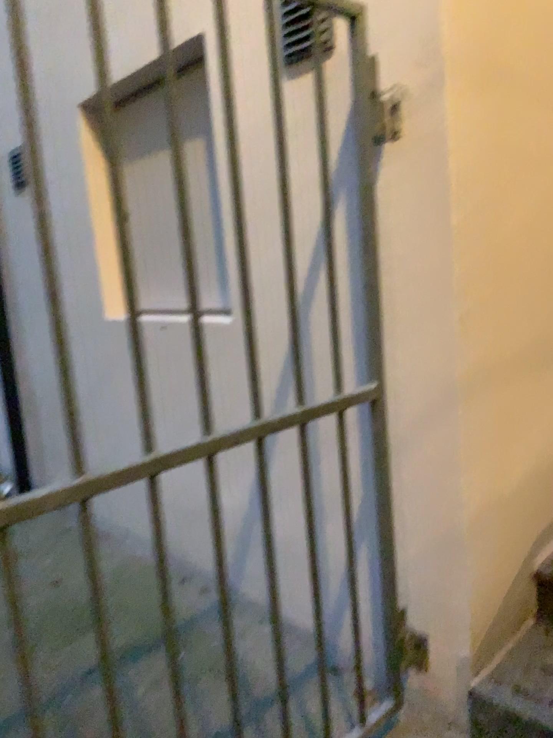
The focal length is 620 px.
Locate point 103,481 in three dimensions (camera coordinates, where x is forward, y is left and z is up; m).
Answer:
(1.00, 0.28, -0.19)

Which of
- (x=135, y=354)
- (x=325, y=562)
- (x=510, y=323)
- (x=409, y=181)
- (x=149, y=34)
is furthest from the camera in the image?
(x=149, y=34)

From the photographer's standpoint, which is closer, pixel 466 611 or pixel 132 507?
pixel 466 611

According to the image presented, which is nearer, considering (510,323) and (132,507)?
(510,323)

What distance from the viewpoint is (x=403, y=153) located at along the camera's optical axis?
1.40 metres

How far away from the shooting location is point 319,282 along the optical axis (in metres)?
1.69

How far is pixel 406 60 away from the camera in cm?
135

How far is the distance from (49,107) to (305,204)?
147 centimetres

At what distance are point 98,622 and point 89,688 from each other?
323mm

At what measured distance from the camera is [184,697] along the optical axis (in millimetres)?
1716

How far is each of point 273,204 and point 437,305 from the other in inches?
23.3

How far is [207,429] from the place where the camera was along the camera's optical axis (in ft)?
7.25

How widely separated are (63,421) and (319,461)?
6.36 feet

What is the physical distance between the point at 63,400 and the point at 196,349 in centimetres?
139

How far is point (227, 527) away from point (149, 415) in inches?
23.7

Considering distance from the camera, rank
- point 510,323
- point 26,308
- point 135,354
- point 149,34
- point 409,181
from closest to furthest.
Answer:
1. point 135,354
2. point 409,181
3. point 510,323
4. point 149,34
5. point 26,308

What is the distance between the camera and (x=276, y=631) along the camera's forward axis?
1.75 meters

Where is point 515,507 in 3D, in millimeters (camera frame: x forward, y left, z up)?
(1594, -619, -377)

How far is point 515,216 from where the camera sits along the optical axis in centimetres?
150

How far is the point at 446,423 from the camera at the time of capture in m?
1.45

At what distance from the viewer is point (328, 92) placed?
147 centimetres

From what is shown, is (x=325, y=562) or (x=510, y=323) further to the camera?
(x=325, y=562)

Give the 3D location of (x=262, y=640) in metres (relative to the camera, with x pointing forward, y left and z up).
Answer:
(1.87, 0.04, -0.84)
